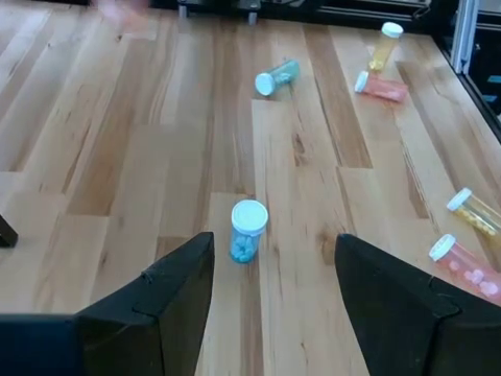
Between the bottle seen at <386, 89> and the white cap seen at <249, 210>, the greater distance from the camera belongs to the bottle.
The true width of the white cap seen at <249, 210> is 0.025 m.
